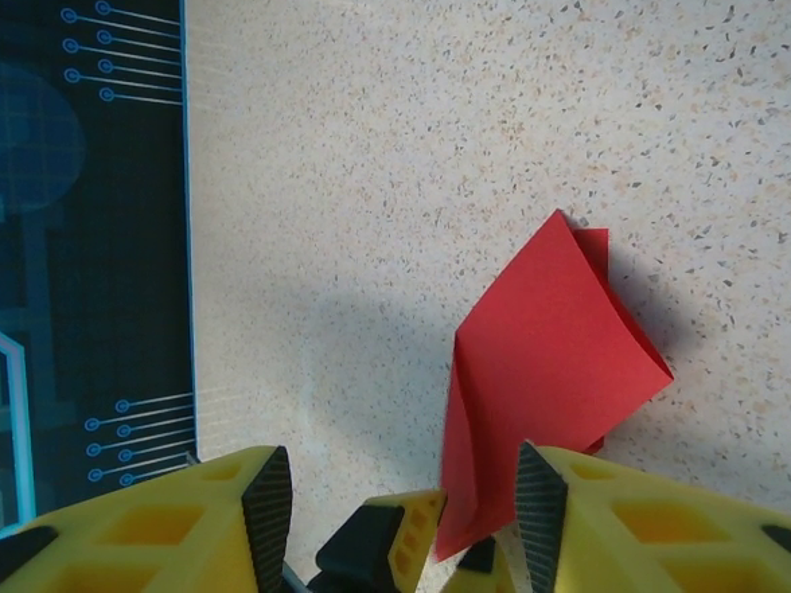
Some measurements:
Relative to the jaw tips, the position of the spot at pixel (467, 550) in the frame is lower.
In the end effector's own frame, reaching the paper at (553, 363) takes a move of 68 mm right, 66 mm down and 124 mm forward.
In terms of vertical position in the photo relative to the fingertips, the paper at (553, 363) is further up.
